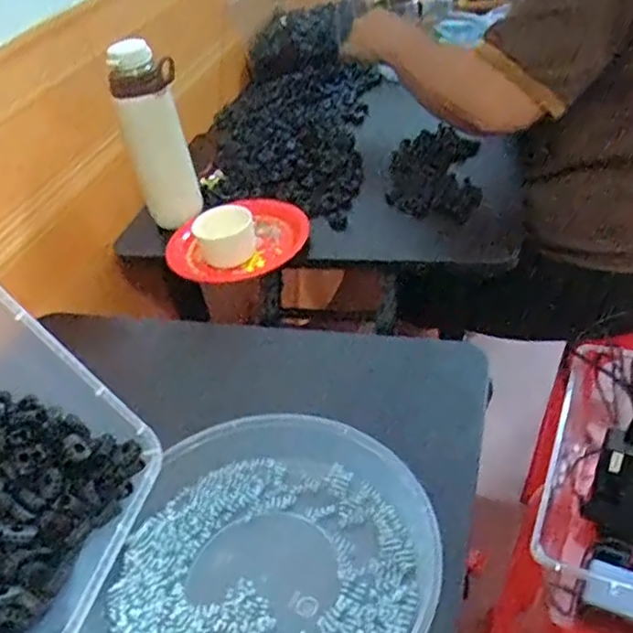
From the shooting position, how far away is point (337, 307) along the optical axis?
91.5cm

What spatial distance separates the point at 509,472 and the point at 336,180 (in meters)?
0.746

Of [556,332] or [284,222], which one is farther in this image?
[556,332]

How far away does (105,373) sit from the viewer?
28.91 inches

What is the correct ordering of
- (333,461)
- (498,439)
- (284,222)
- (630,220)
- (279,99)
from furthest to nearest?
(498,439)
(279,99)
(630,220)
(284,222)
(333,461)

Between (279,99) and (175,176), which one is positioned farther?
(279,99)

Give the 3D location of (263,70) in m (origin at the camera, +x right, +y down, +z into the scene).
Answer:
(-0.087, -0.404, 1.092)

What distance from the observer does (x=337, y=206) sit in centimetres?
83.8

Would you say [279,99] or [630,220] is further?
[279,99]

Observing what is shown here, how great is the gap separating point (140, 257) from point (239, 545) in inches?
19.13

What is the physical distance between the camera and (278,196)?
2.819ft

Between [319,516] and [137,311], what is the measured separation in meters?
0.487

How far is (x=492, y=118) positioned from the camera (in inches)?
32.04

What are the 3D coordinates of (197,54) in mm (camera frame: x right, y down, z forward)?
(-189, -414, 1048)

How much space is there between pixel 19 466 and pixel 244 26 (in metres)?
1.164

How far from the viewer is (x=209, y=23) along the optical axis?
103.1 cm

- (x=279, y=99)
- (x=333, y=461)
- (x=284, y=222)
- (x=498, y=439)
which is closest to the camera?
(x=333, y=461)

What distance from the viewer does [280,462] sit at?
52.8cm

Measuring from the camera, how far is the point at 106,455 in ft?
1.580

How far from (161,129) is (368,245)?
278 mm

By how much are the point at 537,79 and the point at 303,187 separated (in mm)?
307

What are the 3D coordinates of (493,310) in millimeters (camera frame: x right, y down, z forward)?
(289, -10, 1082)

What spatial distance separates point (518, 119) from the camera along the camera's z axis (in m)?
0.799
